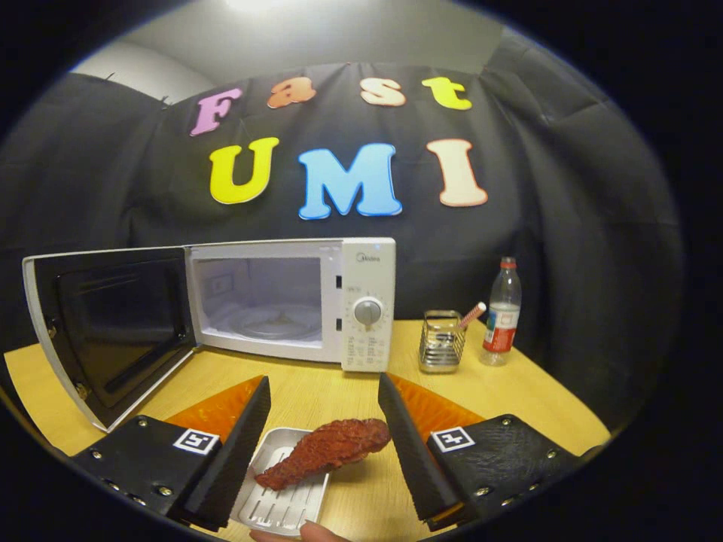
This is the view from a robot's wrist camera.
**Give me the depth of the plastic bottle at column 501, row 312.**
about 36.9cm

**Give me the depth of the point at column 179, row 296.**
about 36.6cm

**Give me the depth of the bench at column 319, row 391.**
about 31.5cm

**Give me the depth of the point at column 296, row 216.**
about 78.6cm

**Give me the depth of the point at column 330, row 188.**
about 77.5cm

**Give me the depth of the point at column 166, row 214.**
about 78.4cm

